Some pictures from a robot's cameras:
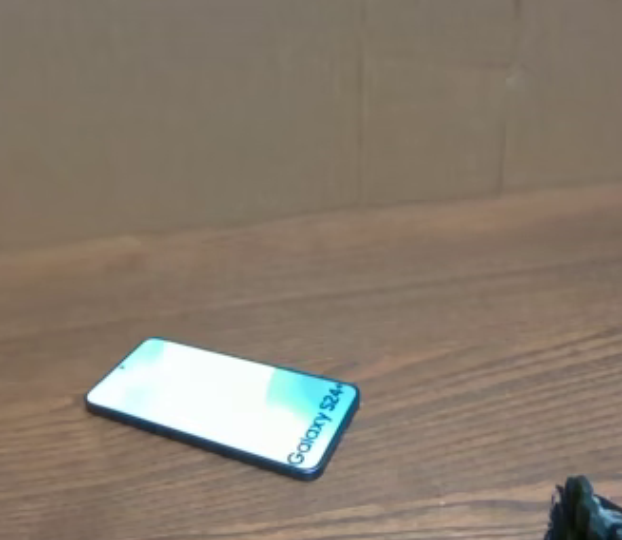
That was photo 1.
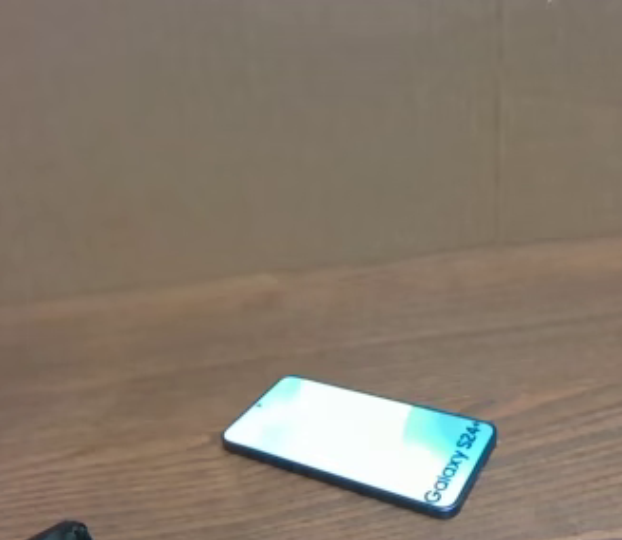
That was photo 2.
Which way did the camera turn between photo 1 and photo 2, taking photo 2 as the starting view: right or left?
right
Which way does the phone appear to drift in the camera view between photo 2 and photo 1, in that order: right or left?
left
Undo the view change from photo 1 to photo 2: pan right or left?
right
